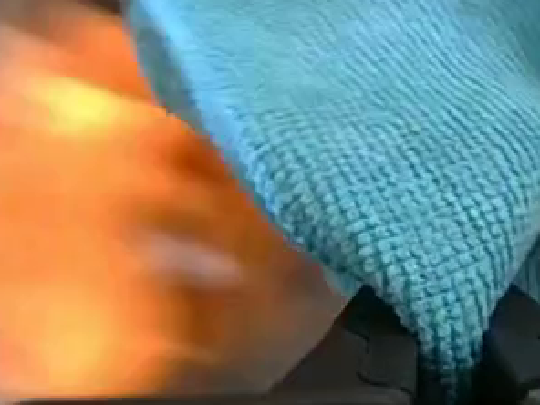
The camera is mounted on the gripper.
Query: If you measured straight from the blue towel at (x=462, y=117) to point (x=216, y=119) with a ruler, what would you get (centimeters)? Just the number.
Result: 4.2
Query: camera to point (x=500, y=380) distance pls
(Unit: centimeters) Just the number.
Result: 6.3
Query: Give me the depth of the blue towel at (x=462, y=117). (Unit: centimeters) Just the number.
Result: 9.2
Query: does point (x=216, y=119) sit closer to the lens than point (x=389, y=245) does
Result: no
